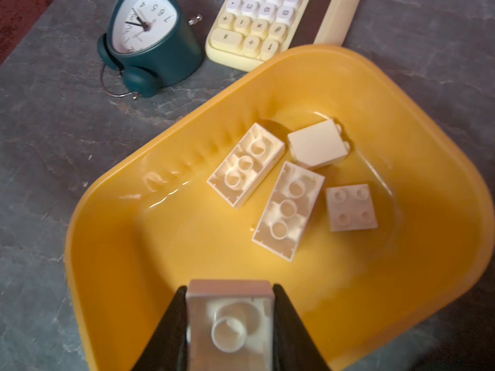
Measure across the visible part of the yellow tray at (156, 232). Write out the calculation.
Actual size ≈ 24.4 cm
Edge pixels: (87, 359), (439, 128)
Size in pixels = √((439 - 87)² + (359 - 128)²) = 421 px
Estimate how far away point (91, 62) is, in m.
0.303
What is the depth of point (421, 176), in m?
0.149
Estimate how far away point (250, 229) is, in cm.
20.1
